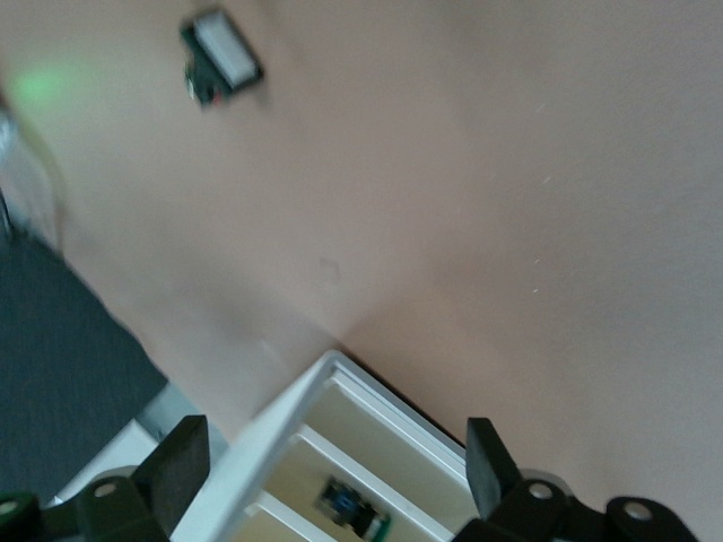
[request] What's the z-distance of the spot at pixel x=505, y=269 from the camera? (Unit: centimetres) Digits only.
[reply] 31.0
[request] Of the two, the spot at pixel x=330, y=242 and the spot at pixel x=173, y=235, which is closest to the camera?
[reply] spot at pixel x=330, y=242
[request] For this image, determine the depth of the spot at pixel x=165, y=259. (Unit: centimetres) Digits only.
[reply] 52.1
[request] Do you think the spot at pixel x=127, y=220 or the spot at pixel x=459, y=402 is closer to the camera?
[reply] spot at pixel x=459, y=402
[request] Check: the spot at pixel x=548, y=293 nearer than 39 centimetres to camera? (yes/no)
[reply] yes
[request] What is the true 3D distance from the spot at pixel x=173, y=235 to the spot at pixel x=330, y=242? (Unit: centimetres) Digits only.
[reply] 21.1
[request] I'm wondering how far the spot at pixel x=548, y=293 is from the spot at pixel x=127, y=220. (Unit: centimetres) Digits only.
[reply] 45.9
